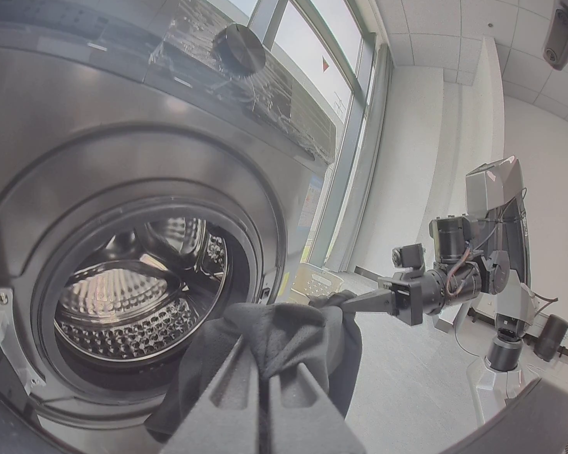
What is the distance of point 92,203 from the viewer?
122mm

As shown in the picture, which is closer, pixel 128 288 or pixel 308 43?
pixel 128 288

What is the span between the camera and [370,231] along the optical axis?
2.39 meters

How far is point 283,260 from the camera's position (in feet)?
1.31

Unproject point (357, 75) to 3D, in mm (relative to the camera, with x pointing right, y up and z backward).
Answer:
(828, 1615, -1814)

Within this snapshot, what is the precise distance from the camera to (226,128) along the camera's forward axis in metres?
0.20

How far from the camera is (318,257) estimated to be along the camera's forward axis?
85.02 inches

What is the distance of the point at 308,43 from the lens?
3.575ft

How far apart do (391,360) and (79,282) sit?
55.12 inches

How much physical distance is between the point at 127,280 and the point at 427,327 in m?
2.12

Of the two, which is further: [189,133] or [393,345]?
[393,345]

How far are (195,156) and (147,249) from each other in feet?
1.27

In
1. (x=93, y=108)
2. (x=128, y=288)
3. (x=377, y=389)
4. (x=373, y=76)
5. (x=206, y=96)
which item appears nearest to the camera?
(x=93, y=108)

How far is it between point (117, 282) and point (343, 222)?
196.8 centimetres

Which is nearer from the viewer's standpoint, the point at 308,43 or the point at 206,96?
the point at 206,96

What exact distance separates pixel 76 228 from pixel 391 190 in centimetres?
264.8

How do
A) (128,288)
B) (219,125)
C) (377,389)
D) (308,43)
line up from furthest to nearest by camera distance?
1. (308,43)
2. (377,389)
3. (128,288)
4. (219,125)

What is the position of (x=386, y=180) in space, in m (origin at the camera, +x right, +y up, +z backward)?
(1.248, 0.561, -2.307)

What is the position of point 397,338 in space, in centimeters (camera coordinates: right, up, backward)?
(79.8, -76.1, -120.9)

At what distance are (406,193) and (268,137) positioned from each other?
2.48 metres

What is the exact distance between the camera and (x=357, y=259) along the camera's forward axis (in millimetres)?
2443

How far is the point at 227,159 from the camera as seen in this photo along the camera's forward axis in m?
0.22

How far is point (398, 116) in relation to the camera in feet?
7.25
